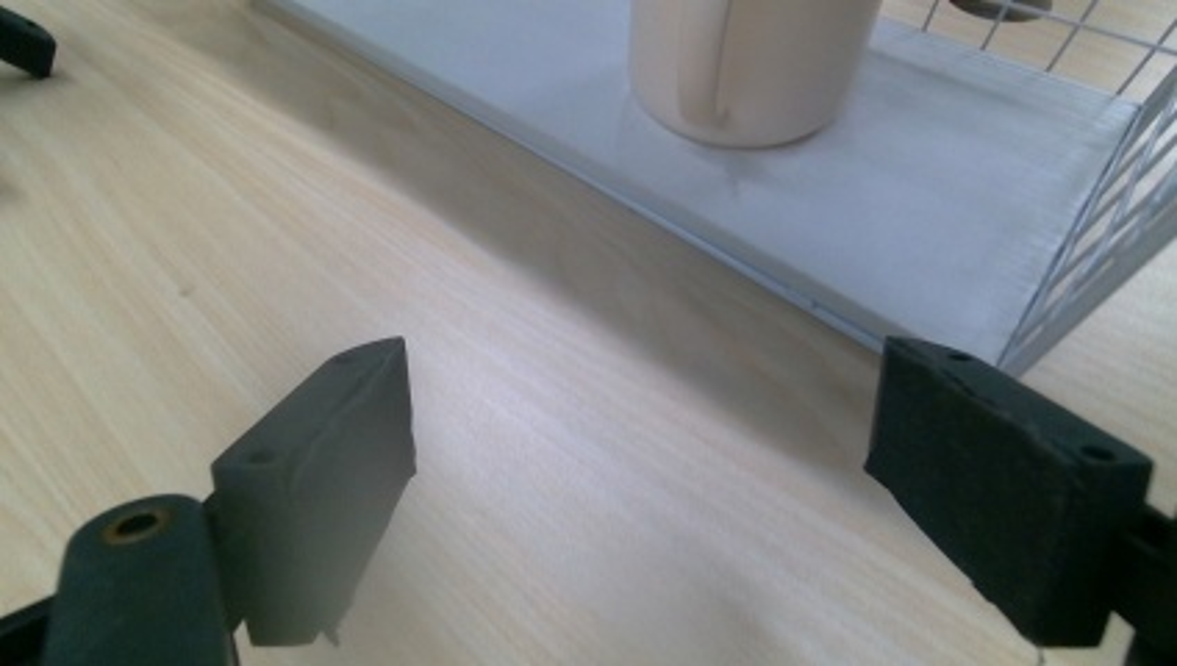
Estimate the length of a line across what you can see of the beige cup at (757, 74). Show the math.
True span ≈ 7.7 cm
Edges: (631, 74), (853, 74)
Span in the image = 853 − 631 = 222 px
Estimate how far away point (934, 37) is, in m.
0.256
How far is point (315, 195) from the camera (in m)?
0.238
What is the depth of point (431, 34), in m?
0.274
